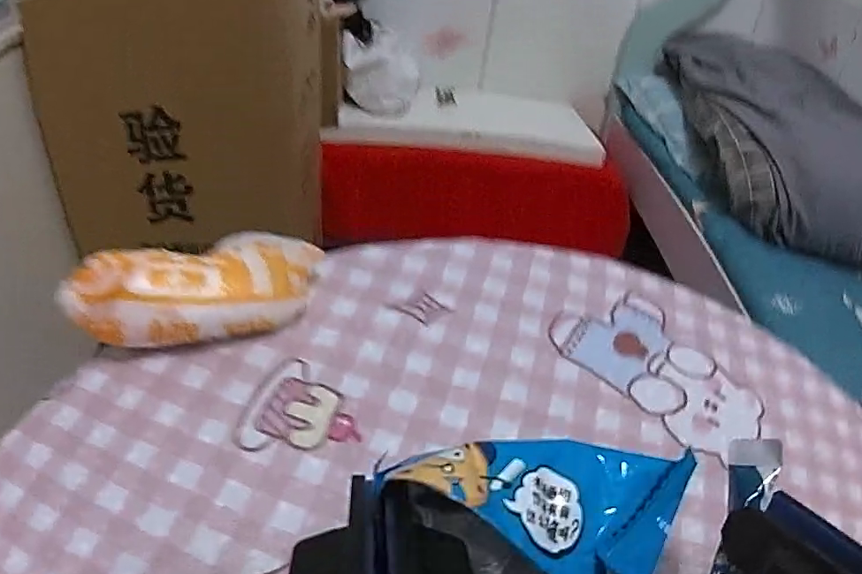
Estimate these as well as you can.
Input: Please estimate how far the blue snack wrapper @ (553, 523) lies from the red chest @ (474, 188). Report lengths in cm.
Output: 119.4 centimeters
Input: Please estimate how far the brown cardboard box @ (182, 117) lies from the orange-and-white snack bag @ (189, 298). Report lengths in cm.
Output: 65.5 centimeters
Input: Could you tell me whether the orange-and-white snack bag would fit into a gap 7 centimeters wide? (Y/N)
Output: Y
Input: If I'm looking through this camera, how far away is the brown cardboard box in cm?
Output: 75.7 centimeters
